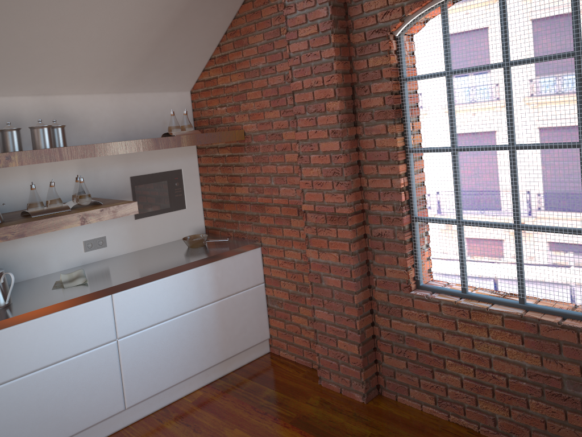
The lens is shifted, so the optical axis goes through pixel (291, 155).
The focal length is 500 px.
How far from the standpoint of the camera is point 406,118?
112 inches

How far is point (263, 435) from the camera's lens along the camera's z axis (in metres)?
2.81

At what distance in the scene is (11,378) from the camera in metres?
2.57

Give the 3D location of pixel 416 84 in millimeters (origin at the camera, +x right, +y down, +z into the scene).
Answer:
(741, -419, 2956)

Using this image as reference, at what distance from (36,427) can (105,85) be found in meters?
2.17

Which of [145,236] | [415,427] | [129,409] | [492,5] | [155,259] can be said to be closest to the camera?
[415,427]

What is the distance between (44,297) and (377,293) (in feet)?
6.37

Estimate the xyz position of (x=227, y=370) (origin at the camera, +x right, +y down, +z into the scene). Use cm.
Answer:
(-45, 152, 354)

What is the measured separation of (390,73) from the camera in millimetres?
2784

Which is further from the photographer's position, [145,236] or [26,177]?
[145,236]

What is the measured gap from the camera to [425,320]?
280cm

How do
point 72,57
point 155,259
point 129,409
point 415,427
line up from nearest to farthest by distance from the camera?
1. point 415,427
2. point 129,409
3. point 72,57
4. point 155,259

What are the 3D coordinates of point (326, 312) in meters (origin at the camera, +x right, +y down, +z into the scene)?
(0.23, 0.99, 3.17)

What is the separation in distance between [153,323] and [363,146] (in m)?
1.71

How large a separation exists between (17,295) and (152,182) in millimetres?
1261

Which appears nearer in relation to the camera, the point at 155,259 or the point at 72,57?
the point at 72,57

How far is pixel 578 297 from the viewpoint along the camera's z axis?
5.47 m

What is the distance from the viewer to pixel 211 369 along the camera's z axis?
11.3 ft

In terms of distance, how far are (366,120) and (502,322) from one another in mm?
1282

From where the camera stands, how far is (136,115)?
12.6ft

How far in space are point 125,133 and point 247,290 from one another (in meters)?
1.49

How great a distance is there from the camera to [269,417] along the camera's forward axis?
297 centimetres
